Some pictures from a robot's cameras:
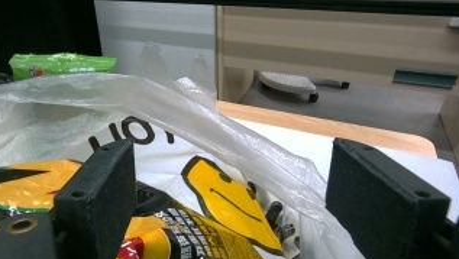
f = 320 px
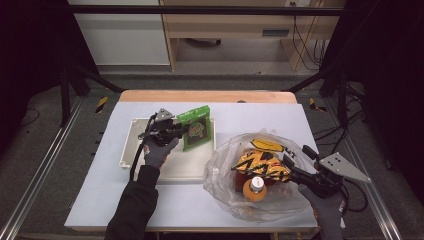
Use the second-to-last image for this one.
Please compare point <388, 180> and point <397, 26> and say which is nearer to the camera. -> Point <388, 180>
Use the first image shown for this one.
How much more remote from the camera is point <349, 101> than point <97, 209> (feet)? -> 6.3 ft
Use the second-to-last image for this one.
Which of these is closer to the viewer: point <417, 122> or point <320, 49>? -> Point <320, 49>
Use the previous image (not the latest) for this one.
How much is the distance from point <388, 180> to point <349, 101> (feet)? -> 6.7 ft
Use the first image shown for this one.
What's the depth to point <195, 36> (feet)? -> 5.2 ft
